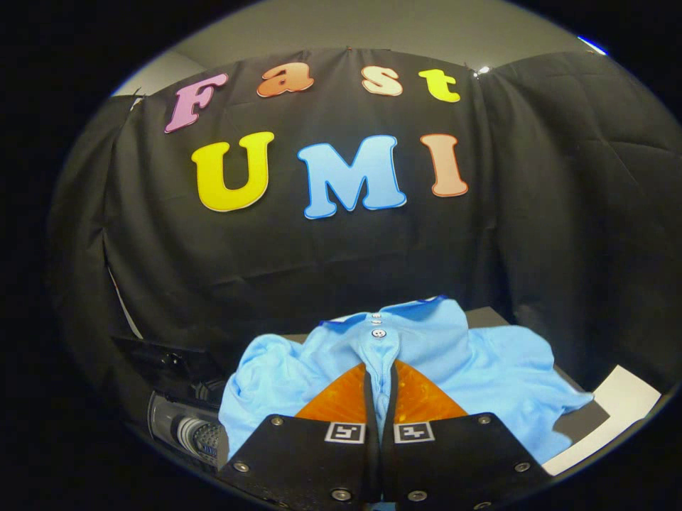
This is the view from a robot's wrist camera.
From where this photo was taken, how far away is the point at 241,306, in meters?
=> 0.824 meters.
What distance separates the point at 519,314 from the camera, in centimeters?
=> 78.0 centimeters.
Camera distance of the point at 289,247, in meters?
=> 0.824 meters.
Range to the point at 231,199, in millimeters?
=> 762 millimeters.
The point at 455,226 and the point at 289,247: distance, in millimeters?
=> 653 millimeters.
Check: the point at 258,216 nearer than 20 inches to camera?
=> No.
